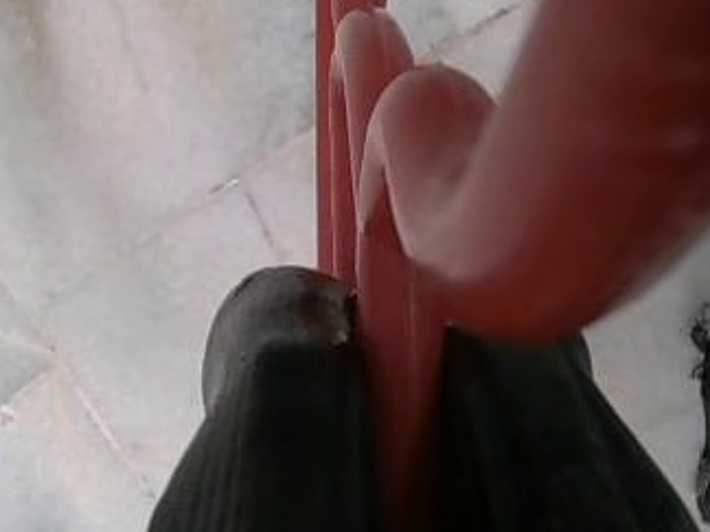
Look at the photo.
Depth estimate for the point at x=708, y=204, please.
3.7 inches
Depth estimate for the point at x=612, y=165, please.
3.5 inches
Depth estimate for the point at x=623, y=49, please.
3.4 inches
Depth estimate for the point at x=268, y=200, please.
25.8 inches
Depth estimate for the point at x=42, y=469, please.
27.1 inches
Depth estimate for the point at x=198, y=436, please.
2.7 inches
